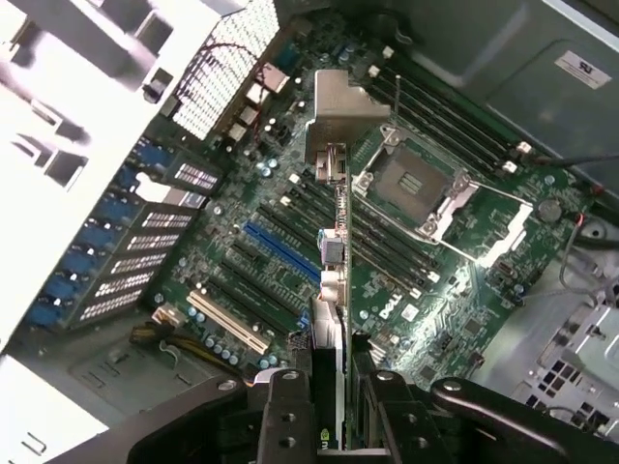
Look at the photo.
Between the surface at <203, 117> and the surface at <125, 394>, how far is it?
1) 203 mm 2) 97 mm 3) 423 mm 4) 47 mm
1)

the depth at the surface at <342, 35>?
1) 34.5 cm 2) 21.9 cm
1)

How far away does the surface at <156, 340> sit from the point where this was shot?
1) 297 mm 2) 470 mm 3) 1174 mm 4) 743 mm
1)

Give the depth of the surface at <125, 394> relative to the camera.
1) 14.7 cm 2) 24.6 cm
2)

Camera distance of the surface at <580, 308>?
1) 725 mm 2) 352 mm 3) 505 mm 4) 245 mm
2)

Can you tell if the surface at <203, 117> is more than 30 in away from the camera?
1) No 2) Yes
1)

